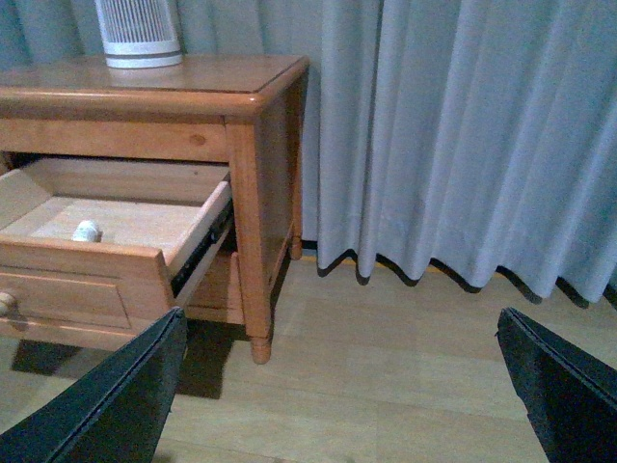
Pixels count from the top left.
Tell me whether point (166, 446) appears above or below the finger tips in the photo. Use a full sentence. In the photo, point (166, 446) is below the finger tips.
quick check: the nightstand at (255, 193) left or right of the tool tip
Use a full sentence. In this image, the nightstand at (255, 193) sits on the gripper's left.
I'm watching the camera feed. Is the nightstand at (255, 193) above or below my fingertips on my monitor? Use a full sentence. In the camera image, the nightstand at (255, 193) is above the fingertips.
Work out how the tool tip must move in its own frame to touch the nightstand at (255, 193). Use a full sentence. Measured from the fingertips in the end effector's frame, the nightstand at (255, 193) lies 82 millimeters left, 144 millimeters down and 409 millimeters forward.
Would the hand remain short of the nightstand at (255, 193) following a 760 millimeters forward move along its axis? no
